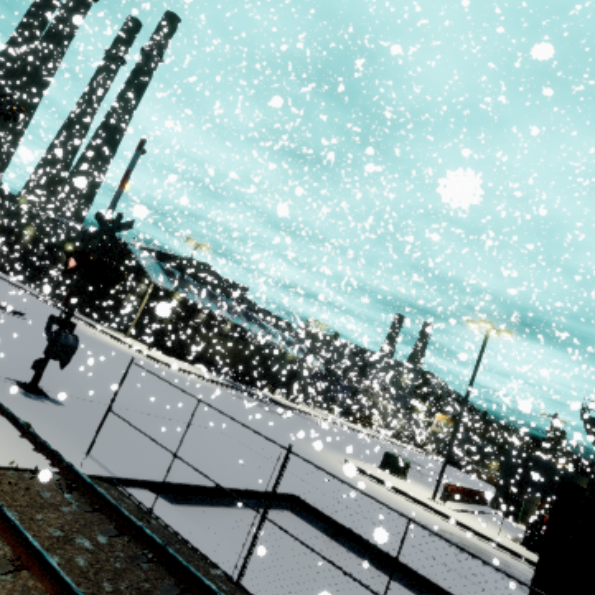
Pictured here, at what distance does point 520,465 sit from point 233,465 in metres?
35.0

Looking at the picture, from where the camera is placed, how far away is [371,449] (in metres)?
52.0

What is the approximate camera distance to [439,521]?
26155mm

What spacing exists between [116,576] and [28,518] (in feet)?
4.75

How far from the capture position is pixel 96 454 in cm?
1103

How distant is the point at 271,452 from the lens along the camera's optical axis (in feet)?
76.7

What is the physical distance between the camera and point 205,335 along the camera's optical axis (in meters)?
52.2

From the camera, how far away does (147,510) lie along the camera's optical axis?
9676mm

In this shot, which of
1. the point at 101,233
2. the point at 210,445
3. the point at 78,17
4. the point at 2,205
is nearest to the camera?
the point at 78,17

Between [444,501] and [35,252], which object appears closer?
[444,501]

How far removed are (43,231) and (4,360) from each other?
46474mm

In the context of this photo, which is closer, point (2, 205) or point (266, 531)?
point (266, 531)

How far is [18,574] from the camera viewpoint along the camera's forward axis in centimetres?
587

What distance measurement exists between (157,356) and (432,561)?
97.1 feet

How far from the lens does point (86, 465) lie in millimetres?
10068

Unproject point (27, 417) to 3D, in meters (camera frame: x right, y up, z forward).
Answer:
(-5.77, -2.49, 11.16)

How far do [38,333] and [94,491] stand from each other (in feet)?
66.1

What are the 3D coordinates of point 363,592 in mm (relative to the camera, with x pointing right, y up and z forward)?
(1307, -6152, 12295)

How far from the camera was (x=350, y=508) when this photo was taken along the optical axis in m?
17.8

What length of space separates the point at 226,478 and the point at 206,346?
3812 cm

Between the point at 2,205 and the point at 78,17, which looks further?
the point at 2,205

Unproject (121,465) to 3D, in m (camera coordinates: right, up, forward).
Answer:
(-3.67, -3.36, 11.05)

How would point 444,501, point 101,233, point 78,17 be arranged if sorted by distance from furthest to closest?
point 444,501, point 101,233, point 78,17
